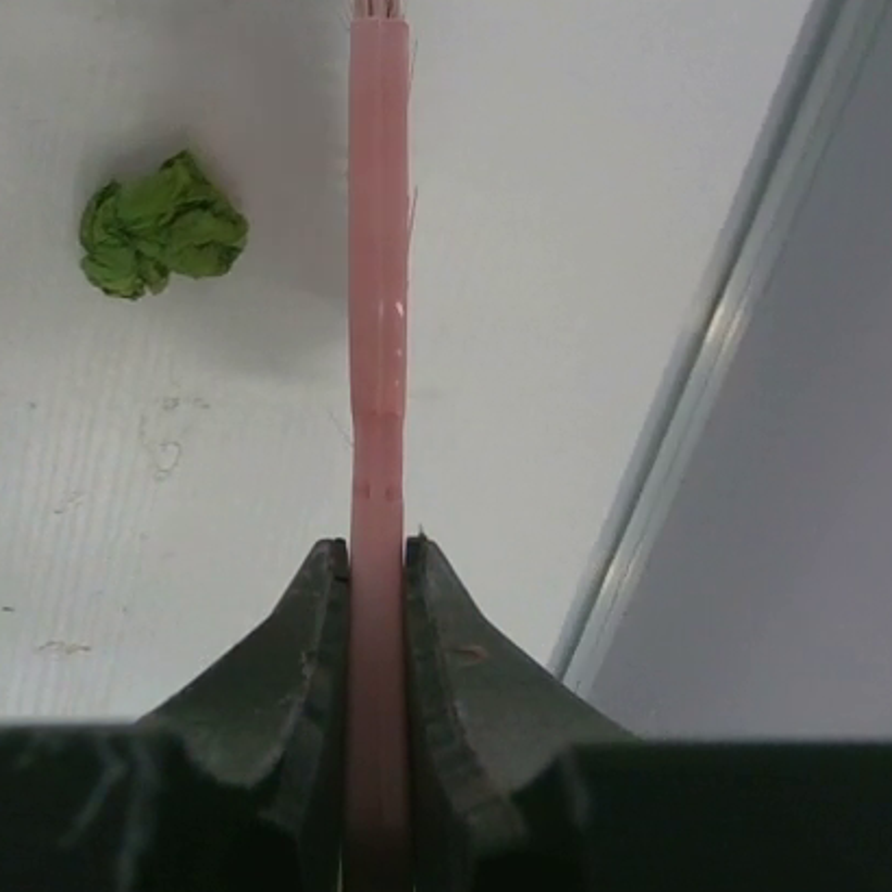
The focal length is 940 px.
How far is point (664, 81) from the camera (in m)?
0.31
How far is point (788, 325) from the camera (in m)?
0.37
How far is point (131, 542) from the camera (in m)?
0.31
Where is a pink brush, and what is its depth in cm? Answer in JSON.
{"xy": [375, 866], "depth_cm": 10.0}
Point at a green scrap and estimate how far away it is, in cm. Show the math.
Location: (164, 229)
Opposite edges: (81, 265), (227, 202)
Apparent span = √((227 − 81)² + (265 − 202)²) = 159 px
True span ≈ 4.3 cm
Depth = focal length × true span / apparent span = 940 × 4.3 / 159 = 25.4 cm
